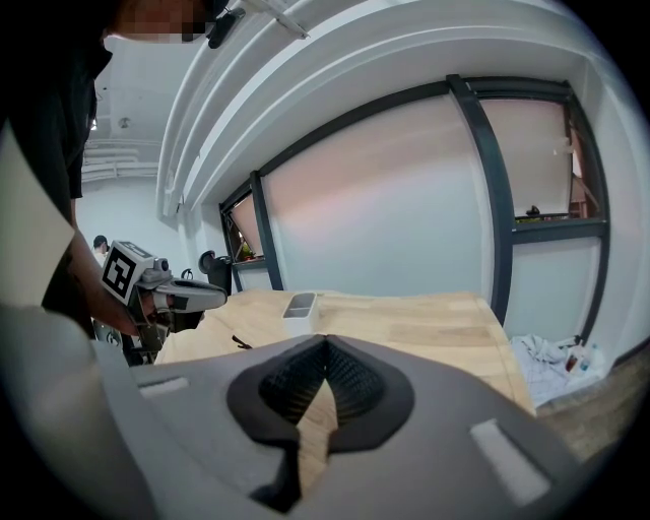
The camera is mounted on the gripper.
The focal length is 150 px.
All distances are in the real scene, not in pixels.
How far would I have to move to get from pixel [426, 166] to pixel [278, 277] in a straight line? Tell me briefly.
Roughly 1.52 m.

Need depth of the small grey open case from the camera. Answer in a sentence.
I'd say 0.52 m.

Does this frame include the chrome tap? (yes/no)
no

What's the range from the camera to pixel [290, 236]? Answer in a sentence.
Pixel [290, 236] sits about 1.36 m away.

